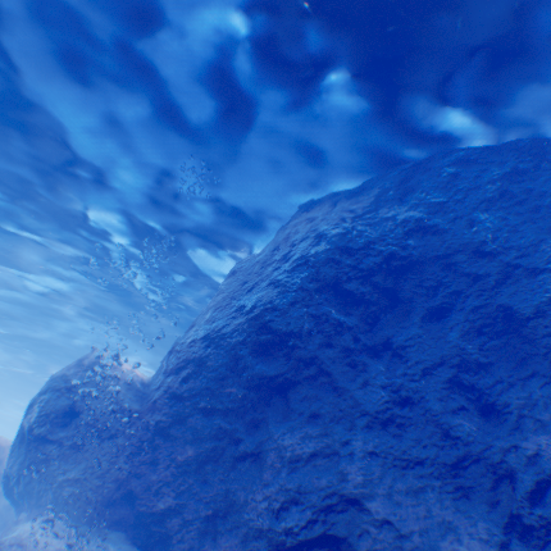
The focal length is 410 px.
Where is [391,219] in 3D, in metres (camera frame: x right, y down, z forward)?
(2.32, -1.11, 8.63)

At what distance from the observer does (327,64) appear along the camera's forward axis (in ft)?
25.7

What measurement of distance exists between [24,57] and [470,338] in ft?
34.1

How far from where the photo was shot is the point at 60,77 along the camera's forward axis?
28.2ft

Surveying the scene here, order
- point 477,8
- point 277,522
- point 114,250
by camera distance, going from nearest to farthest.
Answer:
point 277,522, point 477,8, point 114,250

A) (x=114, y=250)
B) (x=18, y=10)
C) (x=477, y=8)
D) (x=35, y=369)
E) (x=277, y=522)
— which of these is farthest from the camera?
(x=35, y=369)

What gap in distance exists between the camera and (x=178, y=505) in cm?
727

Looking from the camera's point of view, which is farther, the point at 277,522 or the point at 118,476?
the point at 118,476

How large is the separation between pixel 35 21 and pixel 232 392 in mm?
8050

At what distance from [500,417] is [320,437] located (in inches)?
116

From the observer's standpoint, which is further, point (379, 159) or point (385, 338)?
point (379, 159)

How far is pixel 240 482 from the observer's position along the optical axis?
710 cm

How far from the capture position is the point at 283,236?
9647 millimetres

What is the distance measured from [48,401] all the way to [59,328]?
524 inches

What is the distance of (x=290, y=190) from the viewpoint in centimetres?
1050

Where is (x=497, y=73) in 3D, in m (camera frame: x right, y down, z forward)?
(3.83, -3.49, 7.67)

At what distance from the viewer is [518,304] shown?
7539mm

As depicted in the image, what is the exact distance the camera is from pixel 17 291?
17.5 metres

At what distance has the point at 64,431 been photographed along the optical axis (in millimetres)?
8353

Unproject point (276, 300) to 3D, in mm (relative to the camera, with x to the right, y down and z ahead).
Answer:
(-16, 516, 8182)

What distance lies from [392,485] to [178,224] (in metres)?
8.83

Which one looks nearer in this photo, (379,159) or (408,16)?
(408,16)

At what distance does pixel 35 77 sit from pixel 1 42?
2.59 ft
